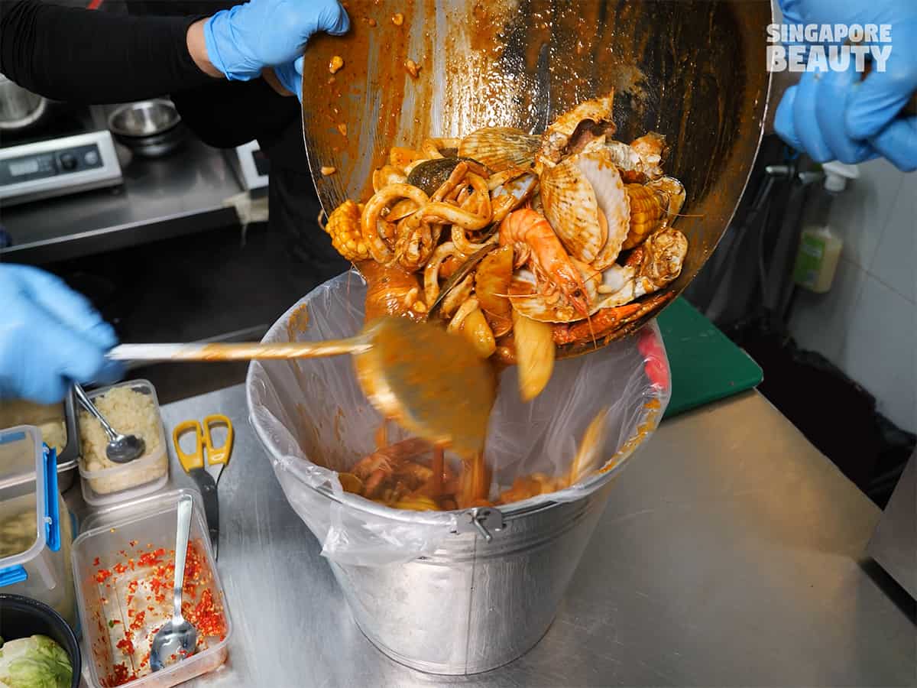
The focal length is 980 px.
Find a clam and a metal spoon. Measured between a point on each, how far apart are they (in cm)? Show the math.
Clam: at (587, 206), depth: about 72.2 cm
Metal spoon: at (383, 372), depth: about 68.2 cm
Gap across the image: about 19.0 cm
Depth gap = 72.2 - 68.2 = 4.0 cm
Straight-line distance = sqrt(gap across the image^2 + depth gap^2) = sqrt(19.0^2 + 4.0^2) = 19.4 cm
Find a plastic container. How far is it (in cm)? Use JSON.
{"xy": [130, 472], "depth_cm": 83.5}
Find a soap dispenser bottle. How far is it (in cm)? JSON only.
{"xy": [821, 232], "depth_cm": 137.5}
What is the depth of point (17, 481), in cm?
75.4
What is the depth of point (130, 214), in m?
1.368
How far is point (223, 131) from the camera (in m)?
1.092
